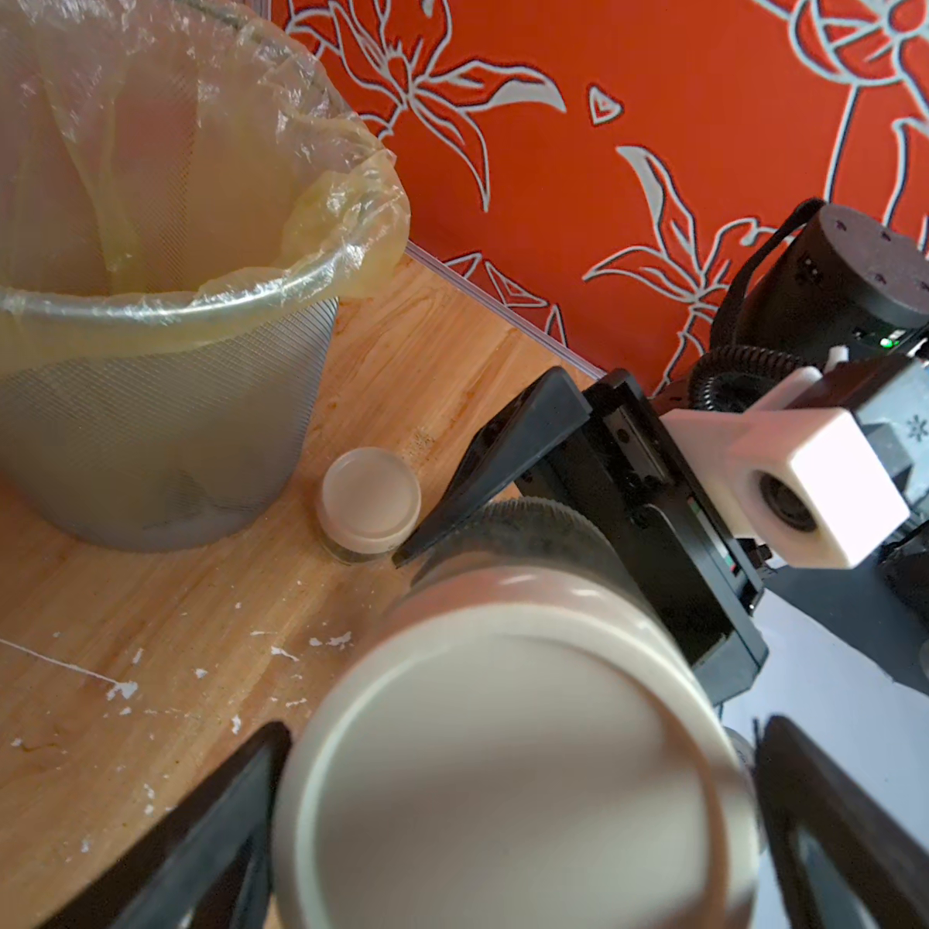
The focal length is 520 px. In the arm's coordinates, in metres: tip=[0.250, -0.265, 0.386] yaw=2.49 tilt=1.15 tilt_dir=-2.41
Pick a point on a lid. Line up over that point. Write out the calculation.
Lid: at (518, 764)
Spot straight below the gripper: (521, 744)
Gap right in the picture: about -0.006 m
Gap up in the picture: about -0.004 m
Picture right, in the arm's axes = (cos(yaw), sin(yaw)) = (cos(2.49), sin(2.49)) = (-0.795, 0.606)
Picture up, in the arm's axes = (-sin(yaw), cos(yaw)) = (-0.606, -0.795)
Move = gap right * picture right + gap up * picture up = -0.006 * (-0.795, 0.606) + (-0.004) * (-0.606, -0.795) = (0.007, 0.000) m
Target = tip + move = (0.250, -0.265) + (0.007, 0.000) = (0.257, -0.265) m
Length of the move = sqrt(0.007^2 + 0.000^2) = 0.007 m
Already lined up (within 0.02 m)? 0.007 < 0.02, so yes
